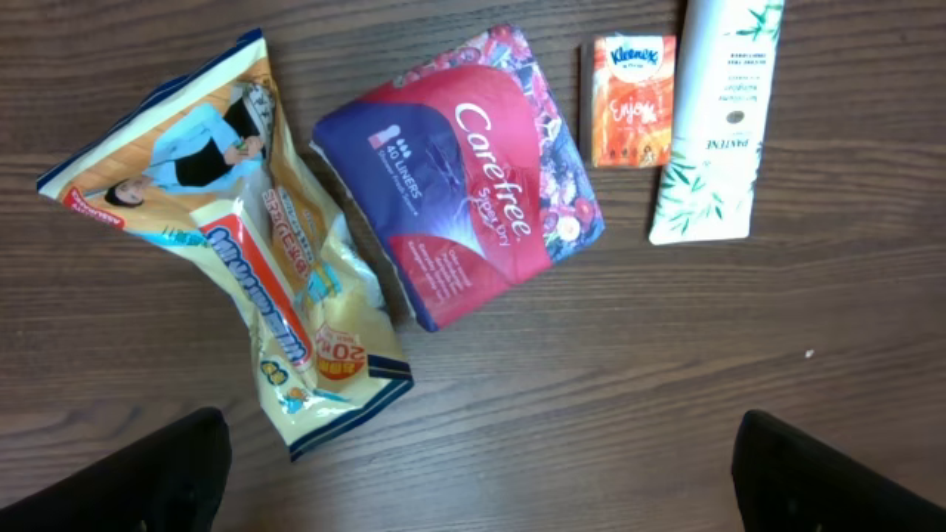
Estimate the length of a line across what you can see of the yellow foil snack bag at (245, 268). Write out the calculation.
Actual size ≈ 21.1 cm
Edges: (144, 102), (344, 431)
Size in the image = sqrt((344 - 144)^2 + (431 - 102)^2) = 385 px
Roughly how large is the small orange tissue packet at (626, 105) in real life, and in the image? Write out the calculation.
Actual size ≈ 7.4 cm
Edges: (625, 165), (628, 35)
Size in the image = sqrt((628 - 625)^2 + (165 - 35)^2) = 130 px
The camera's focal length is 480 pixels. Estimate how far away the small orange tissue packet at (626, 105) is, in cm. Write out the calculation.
Distance = focal length * actual size / size in the image = 480 * 7.4 / 130 = 27.3 cm
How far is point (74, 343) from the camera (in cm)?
29.8
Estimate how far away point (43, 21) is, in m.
0.257
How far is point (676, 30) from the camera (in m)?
0.305
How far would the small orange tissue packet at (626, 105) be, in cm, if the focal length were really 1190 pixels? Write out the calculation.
Distance = focal length * actual size / size in the image = 1190 * 7.4 / 130 = 67.7 cm
